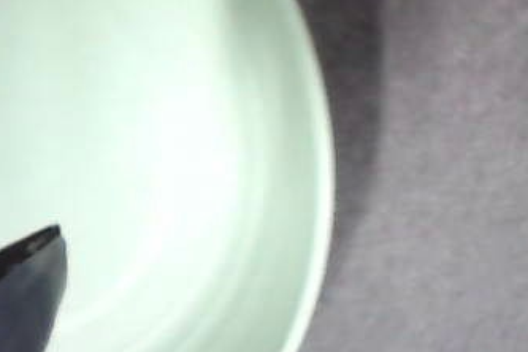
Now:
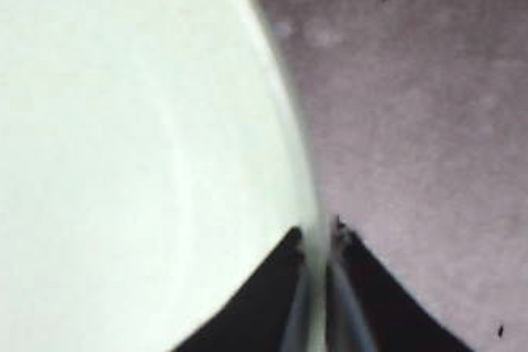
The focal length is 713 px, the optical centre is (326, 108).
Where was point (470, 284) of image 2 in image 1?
hidden
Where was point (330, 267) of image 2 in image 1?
on the gripper
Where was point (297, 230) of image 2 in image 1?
on the gripper
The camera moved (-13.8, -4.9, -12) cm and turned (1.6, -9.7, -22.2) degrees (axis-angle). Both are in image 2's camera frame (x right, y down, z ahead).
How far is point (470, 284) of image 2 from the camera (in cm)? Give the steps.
In image 1: hidden, so can't triangulate
Estimated depth ≈ 33.9 cm
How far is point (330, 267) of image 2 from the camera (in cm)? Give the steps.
In image 1: it moves with the camera, so can't triangulate
Estimated depth ≈ 11.3 cm
